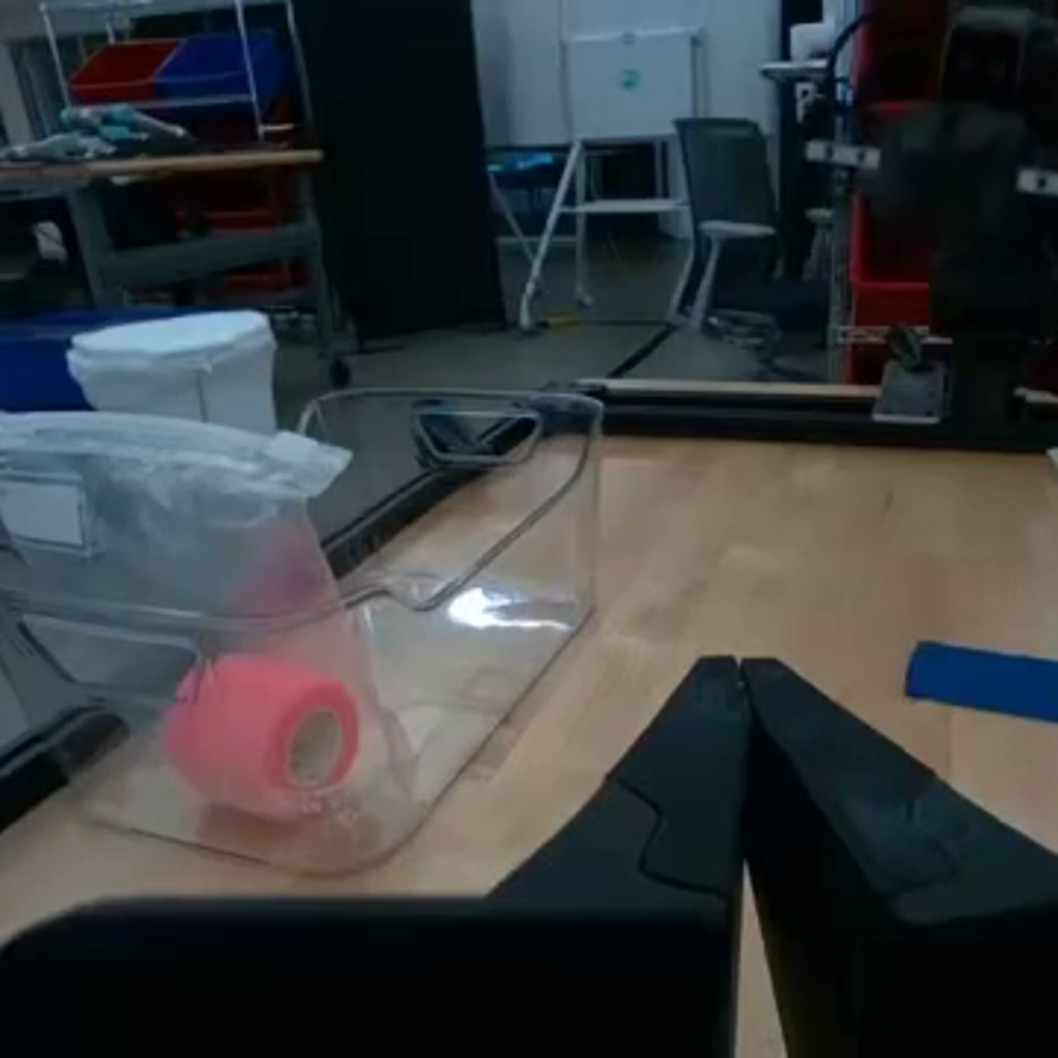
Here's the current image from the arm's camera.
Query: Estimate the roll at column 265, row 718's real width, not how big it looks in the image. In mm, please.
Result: 67
